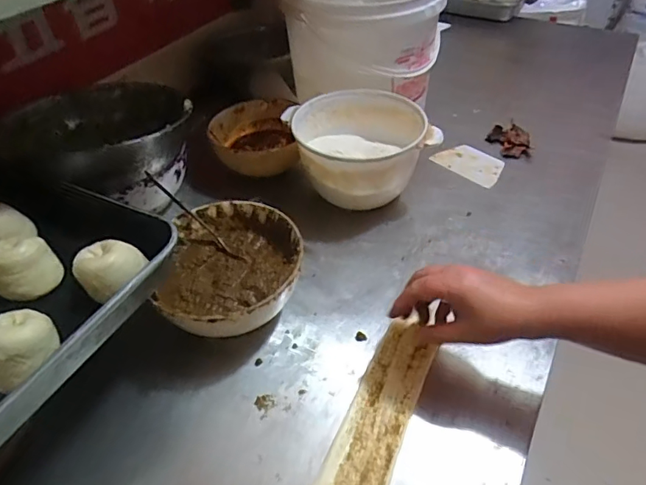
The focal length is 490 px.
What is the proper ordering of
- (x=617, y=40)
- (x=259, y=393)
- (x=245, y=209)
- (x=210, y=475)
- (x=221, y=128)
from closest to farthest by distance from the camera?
1. (x=210, y=475)
2. (x=259, y=393)
3. (x=245, y=209)
4. (x=221, y=128)
5. (x=617, y=40)

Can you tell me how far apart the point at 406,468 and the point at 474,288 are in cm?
17.7

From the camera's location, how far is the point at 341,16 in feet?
2.307

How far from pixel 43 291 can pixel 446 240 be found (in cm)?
47.7

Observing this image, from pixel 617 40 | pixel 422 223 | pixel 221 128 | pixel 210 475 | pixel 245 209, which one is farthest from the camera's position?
pixel 617 40

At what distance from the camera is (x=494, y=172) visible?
0.778 metres

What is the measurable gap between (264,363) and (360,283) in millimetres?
162

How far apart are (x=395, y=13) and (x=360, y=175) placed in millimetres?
259

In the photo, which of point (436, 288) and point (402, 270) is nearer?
point (436, 288)

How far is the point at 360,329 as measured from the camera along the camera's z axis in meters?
0.569

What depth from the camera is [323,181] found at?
2.192ft

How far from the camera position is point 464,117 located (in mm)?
907

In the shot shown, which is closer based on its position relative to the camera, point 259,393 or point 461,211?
point 259,393

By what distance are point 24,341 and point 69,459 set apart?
147 millimetres

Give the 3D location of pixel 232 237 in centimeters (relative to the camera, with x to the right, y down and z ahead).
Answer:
(-11.1, -0.6, 61.2)

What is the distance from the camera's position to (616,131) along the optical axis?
2374 millimetres

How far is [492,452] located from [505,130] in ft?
1.918

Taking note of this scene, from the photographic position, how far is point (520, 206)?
0.713m

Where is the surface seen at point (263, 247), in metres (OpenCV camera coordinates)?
(-0.071, 0.006, 0.597)

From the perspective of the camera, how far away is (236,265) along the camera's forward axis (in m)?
0.574

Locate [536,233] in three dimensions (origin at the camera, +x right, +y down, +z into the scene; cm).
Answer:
(29.9, -1.2, 67.2)

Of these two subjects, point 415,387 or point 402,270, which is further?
point 402,270

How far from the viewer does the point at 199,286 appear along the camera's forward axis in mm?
554
